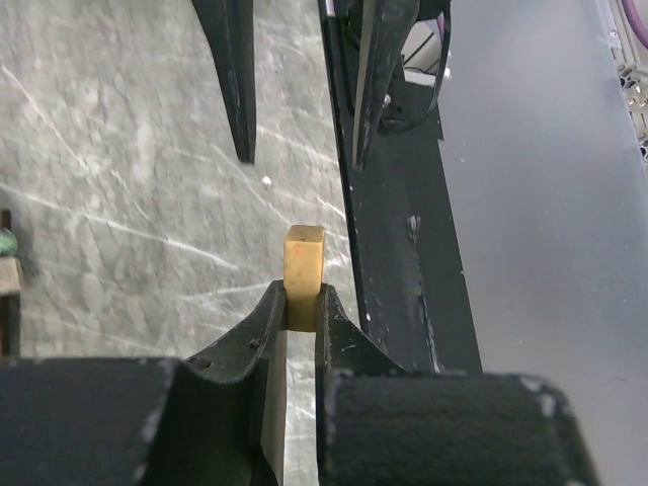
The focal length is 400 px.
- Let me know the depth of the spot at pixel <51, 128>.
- about 29.1 cm
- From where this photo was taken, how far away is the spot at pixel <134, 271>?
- about 29.0 cm
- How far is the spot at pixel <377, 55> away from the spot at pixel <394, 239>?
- about 26.3 cm
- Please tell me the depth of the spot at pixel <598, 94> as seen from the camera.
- about 58.0 cm
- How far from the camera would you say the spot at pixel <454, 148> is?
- about 44.1 cm
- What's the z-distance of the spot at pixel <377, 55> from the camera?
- about 12.9 cm
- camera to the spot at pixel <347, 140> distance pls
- about 39.0 cm
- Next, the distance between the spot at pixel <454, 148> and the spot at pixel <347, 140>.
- about 13.2 cm
